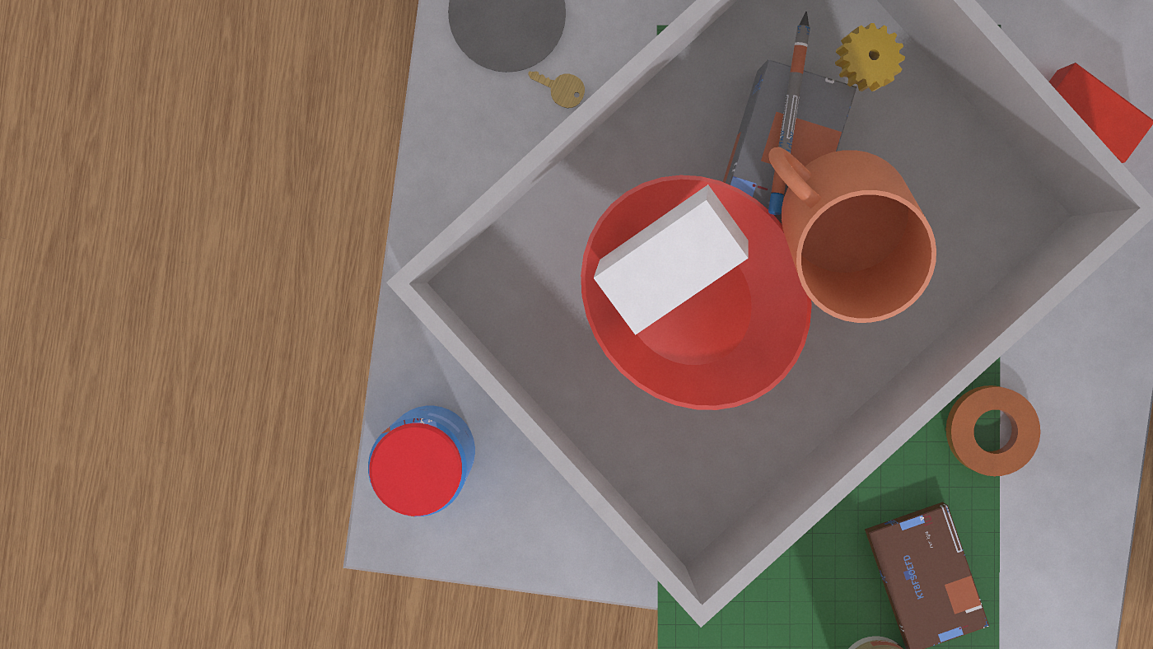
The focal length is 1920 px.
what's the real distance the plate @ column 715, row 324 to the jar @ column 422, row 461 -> Approximately 0.22 m.
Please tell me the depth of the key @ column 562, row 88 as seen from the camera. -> 1.39 m.
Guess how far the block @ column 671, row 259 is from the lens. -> The camera is 1.22 m from the block @ column 671, row 259.
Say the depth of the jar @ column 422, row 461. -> Depth: 1.25 m.
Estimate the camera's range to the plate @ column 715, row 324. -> Maybe 1.30 m.
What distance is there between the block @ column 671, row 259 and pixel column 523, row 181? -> About 0.11 m apart.
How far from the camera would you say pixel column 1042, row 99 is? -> Roughly 1.23 m from the viewpoint.
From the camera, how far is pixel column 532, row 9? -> It's 1.39 m away.
